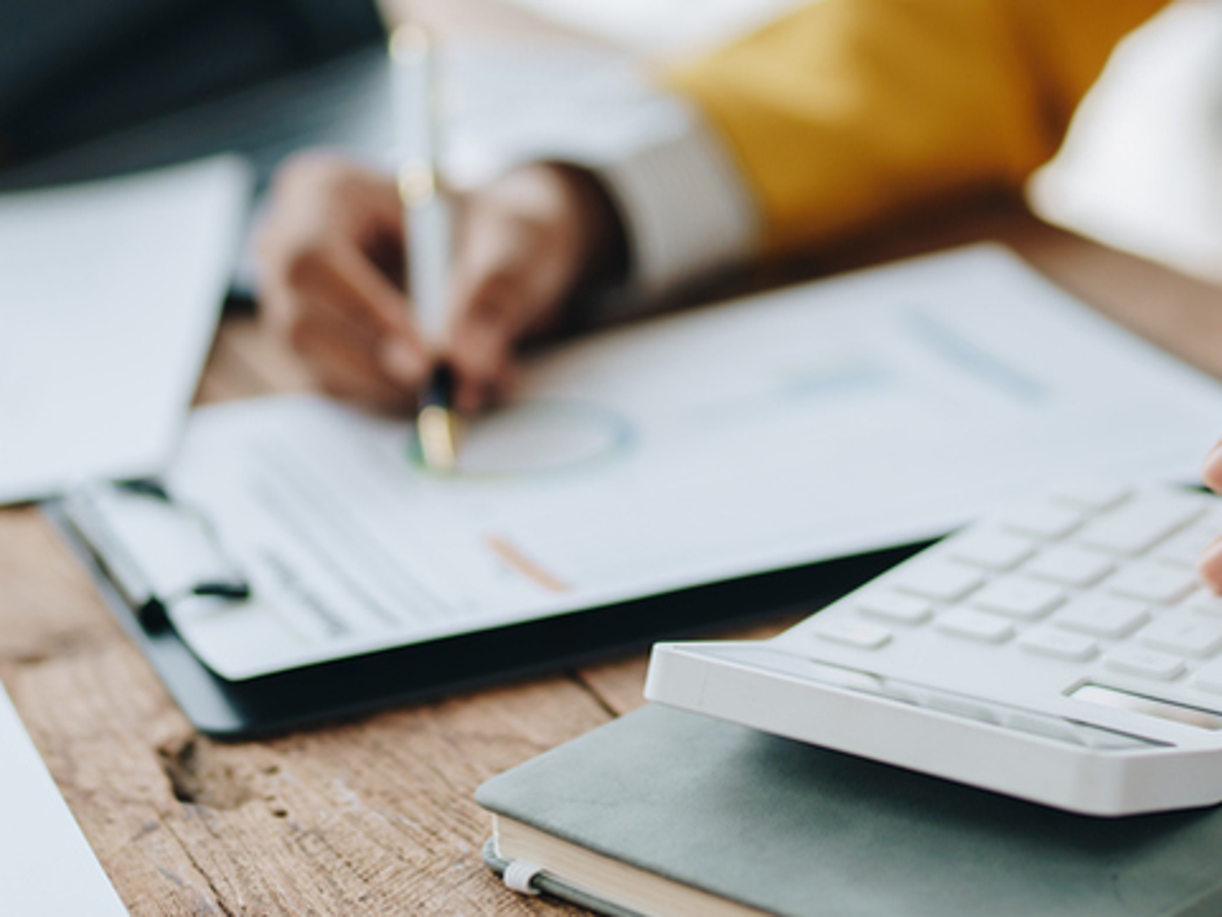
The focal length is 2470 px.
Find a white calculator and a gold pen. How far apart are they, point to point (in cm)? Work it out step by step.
White calculator: at (1065, 659), depth ≈ 50.5 cm
Gold pen: at (425, 237), depth ≈ 77.3 cm
Difference across the image ≈ 22.2 cm
Depth difference = 77.3 - 50.5 = 26.8 cm
Distance = sqrt(difference across the image^2 + depth difference^2) = sqrt(22.2^2 + 26.8^2) = 34.8 cm
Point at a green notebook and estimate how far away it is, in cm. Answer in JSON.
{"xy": [994, 862], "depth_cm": 45.2}
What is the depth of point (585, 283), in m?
0.86
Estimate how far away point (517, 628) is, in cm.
59.1
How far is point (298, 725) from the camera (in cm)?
56.4
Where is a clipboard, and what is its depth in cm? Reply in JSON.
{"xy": [600, 524], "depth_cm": 65.5}
